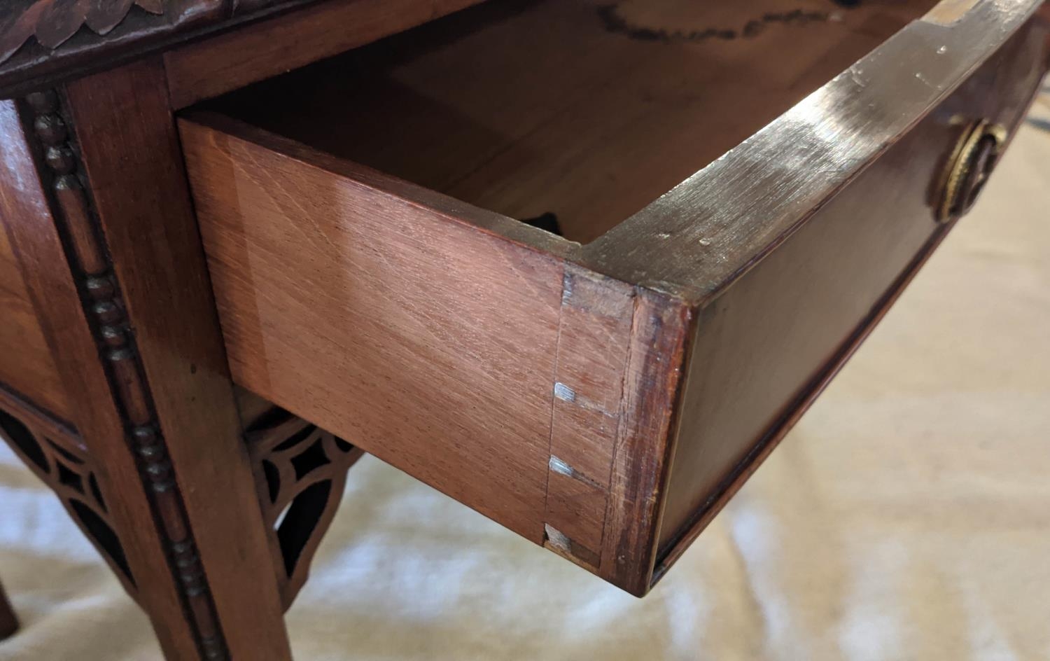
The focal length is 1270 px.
If you stretched a string from the carved wooden edge at (x=297, y=489) straight to the brass ring handle at (x=970, y=167), how long would it be? (in mm) Return JSON.
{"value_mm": 303}
I want to know how far the spot at (x=228, y=447) is from the camera. (in mm) Return JSON.
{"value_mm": 465}
At what distance from the camera does the brass ring handle at (x=970, y=167) appear? (in mm) Return JSON.
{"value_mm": 515}
